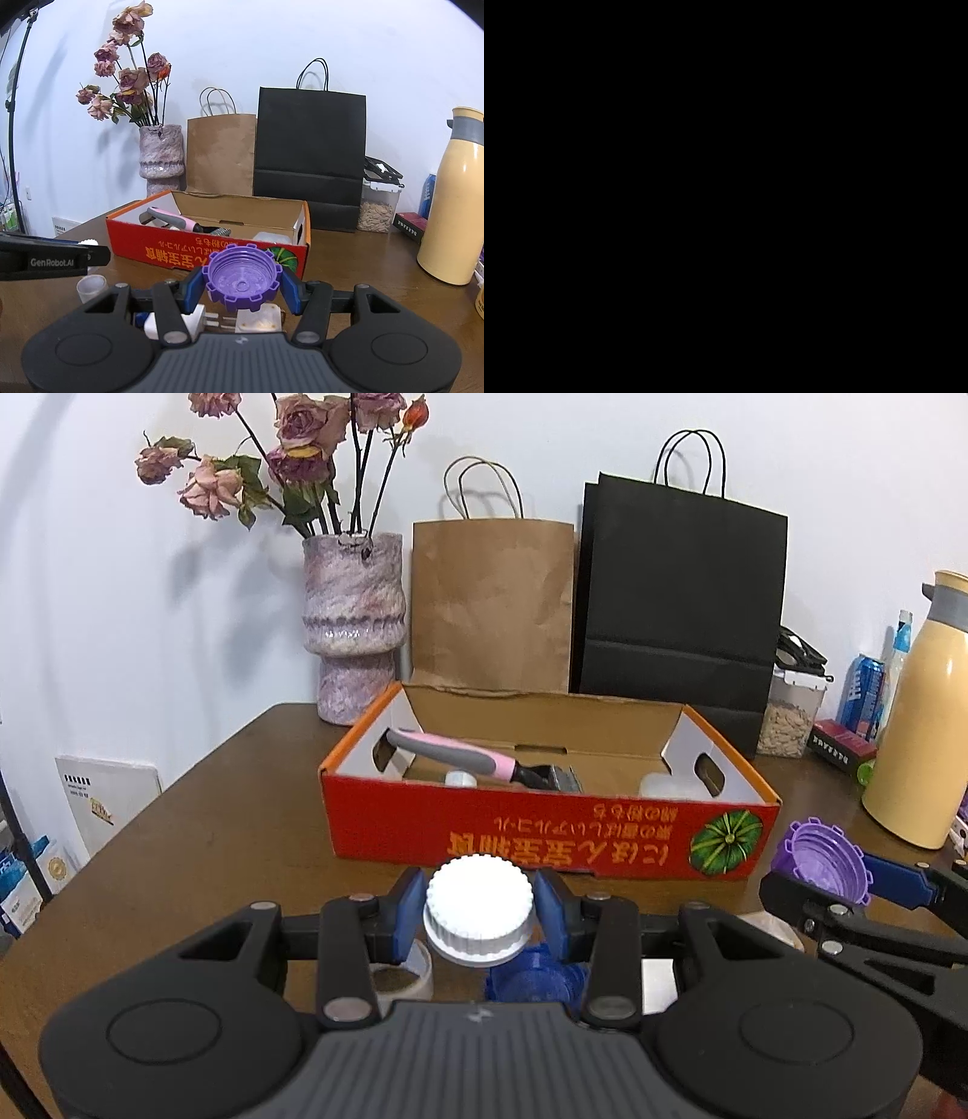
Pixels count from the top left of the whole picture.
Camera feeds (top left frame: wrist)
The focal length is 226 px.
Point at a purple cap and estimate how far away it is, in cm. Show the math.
Pixel: (242, 277)
Endpoints: (204, 277), (280, 277)
Apparent span = 280 - 204 = 76 px
True span ≈ 4.5 cm
Depth = focal length × true span / apparent span = 226 × 4.5 / 76 = 13.4 cm
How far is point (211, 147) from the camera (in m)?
0.569
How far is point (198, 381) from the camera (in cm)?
3.9
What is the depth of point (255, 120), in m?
0.530
